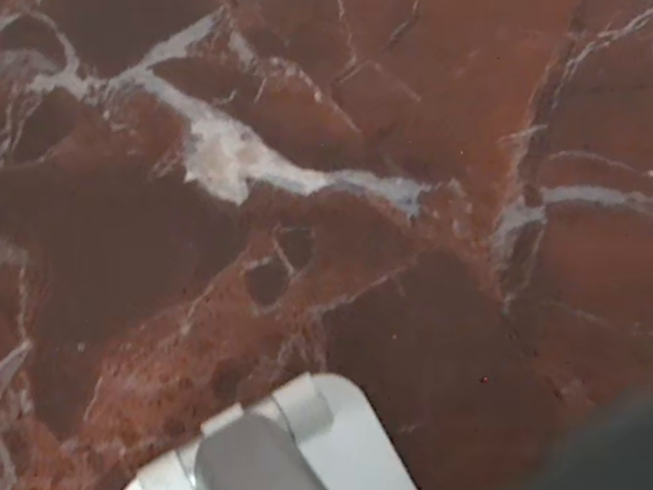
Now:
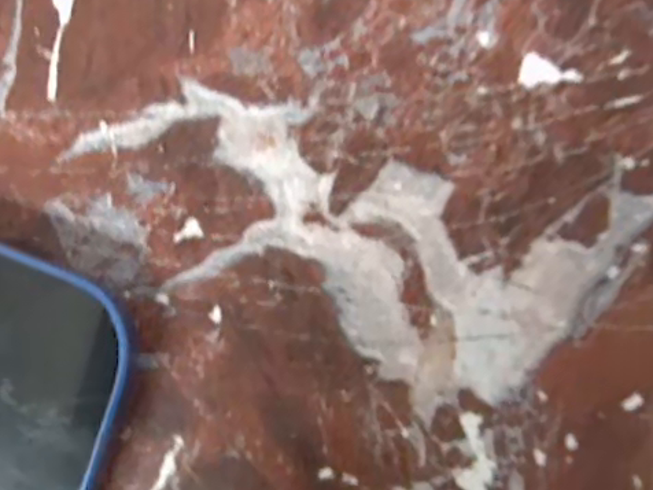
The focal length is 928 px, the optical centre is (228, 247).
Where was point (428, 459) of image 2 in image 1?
out of view
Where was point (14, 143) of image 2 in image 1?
out of view
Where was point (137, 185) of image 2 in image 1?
out of view
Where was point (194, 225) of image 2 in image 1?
out of view
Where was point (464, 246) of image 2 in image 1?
out of view
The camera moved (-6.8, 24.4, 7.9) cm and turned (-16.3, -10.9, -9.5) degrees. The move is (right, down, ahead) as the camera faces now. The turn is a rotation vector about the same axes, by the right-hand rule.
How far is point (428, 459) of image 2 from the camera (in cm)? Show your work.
Match in image 1: out of view, so can't triangulate
Estimated depth ≈ 14.8 cm
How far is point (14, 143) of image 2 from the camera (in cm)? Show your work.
Match in image 1: out of view, so can't triangulate
Estimated depth ≈ 16.3 cm
